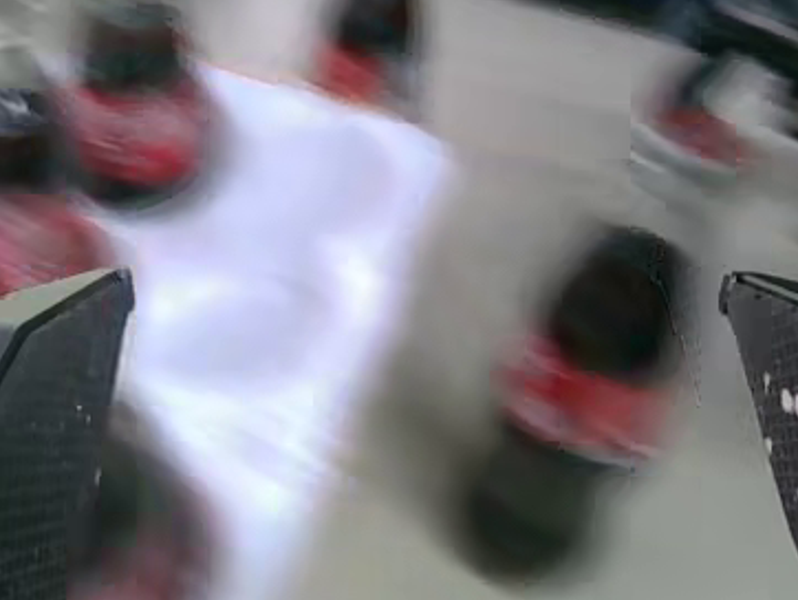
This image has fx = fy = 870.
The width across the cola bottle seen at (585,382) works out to 4.9 centimetres.
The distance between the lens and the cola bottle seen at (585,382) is 25.1 centimetres.
